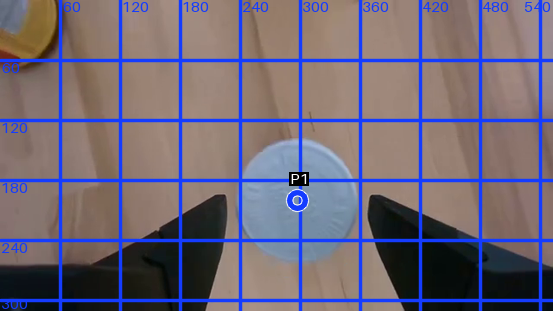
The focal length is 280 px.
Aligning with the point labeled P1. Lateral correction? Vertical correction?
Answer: left by 0.002 meters; up by 0.005 meters
